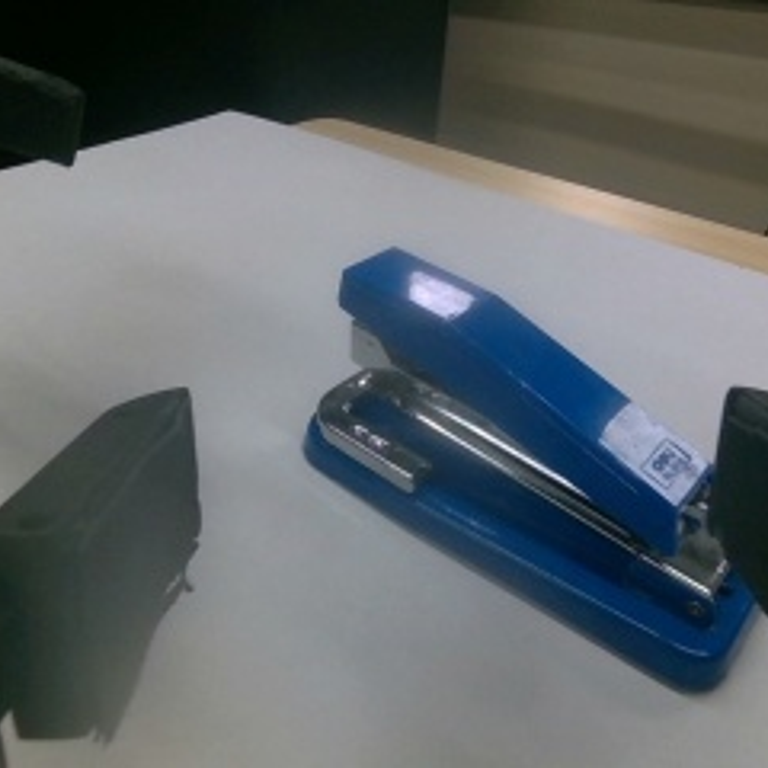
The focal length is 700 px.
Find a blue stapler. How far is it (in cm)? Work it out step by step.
Location: (481, 436)
Edges: (474, 569), (594, 376)
Size in pixels = sqrt((594 - 474)^2 + (569 - 376)^2) = 227 px
True size ≈ 5.9 cm
Distance = focal length * true size / size in pixels = 700 * 5.9 / 227 = 18.2 cm
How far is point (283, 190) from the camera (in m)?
0.407
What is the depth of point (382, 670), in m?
0.161
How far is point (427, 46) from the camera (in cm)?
118.1
